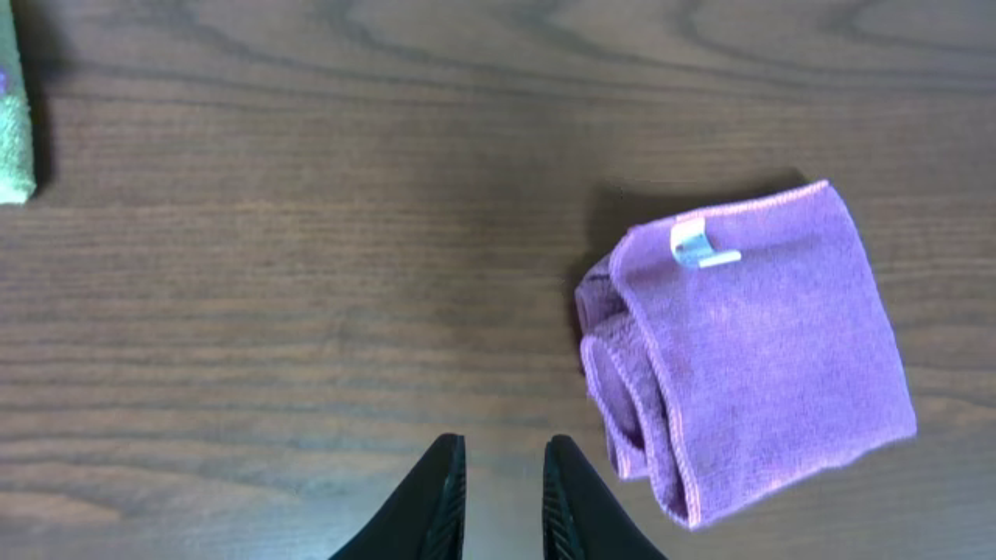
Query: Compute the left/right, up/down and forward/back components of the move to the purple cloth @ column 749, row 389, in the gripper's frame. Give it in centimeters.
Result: 10.7cm to the right, 6.5cm down and 10.3cm forward.
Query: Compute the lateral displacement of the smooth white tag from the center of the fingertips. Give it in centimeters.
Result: 8.8cm to the right.
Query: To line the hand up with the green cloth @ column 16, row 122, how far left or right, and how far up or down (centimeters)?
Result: 21.8cm to the left and 3.7cm up.
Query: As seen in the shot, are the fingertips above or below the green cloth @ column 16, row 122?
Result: Below.
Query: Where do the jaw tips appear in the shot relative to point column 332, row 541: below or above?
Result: Above.
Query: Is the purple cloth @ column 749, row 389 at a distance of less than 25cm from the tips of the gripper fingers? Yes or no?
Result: Yes.
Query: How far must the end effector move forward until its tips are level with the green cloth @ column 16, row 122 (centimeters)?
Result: 16.2cm.
